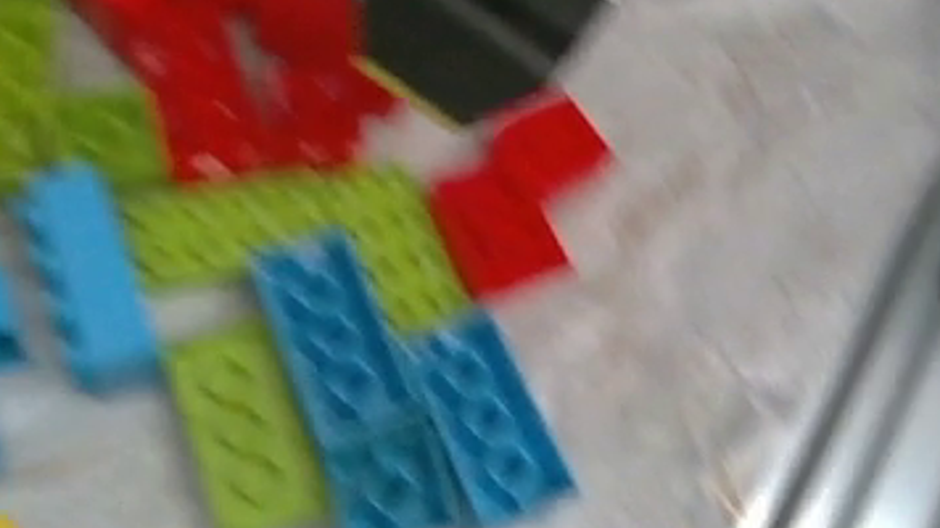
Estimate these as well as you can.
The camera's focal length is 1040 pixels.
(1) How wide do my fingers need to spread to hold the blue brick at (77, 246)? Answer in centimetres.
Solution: Looks like 2.3 cm.
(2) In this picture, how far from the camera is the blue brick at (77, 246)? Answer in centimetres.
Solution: 29.8 cm from the camera.
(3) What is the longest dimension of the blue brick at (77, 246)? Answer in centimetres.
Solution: close to 6.6 cm
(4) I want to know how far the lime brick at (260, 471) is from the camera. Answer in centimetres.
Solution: The depth is 30.0 cm.
